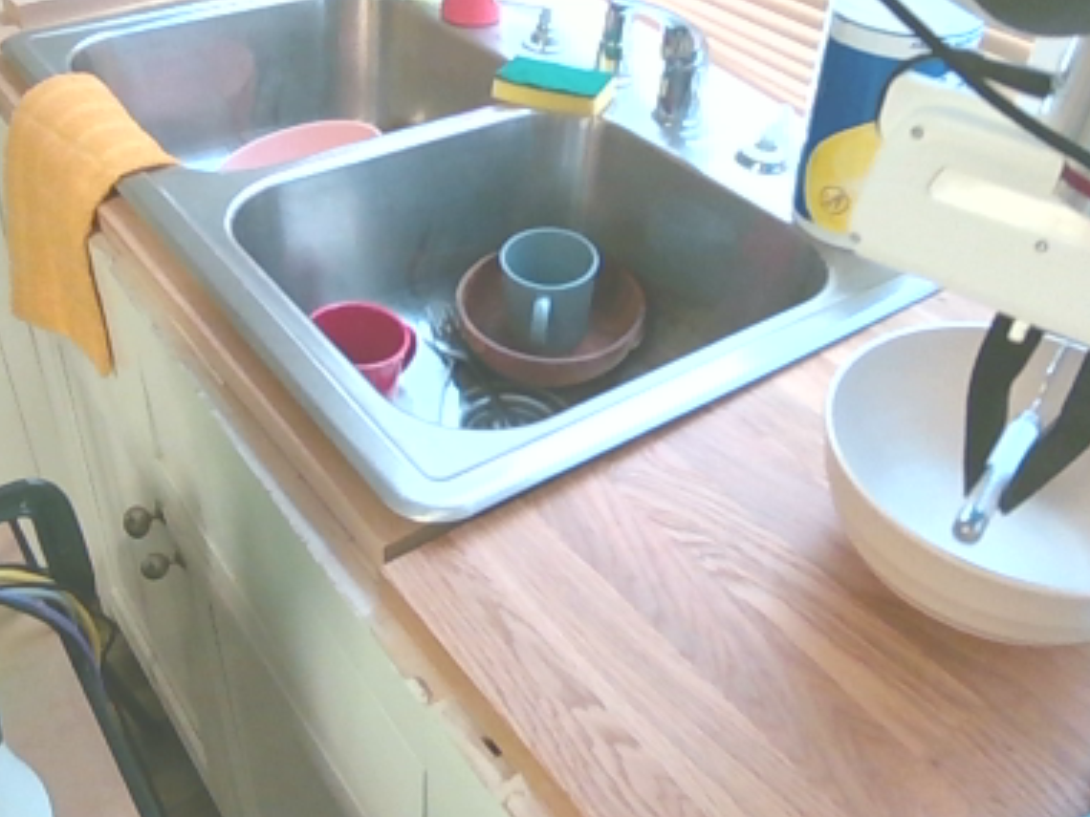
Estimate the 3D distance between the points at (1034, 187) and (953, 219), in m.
0.03
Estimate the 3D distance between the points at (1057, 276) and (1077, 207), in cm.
2.9
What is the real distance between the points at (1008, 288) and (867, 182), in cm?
7.0
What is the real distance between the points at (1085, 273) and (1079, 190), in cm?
3.7
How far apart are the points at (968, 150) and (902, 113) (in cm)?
3.5
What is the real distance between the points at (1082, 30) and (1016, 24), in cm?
1.9
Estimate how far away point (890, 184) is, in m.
0.47
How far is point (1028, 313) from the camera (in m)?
0.46
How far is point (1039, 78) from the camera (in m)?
0.43
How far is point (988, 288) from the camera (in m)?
0.46
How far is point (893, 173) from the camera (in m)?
0.47
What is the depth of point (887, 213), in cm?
47.7
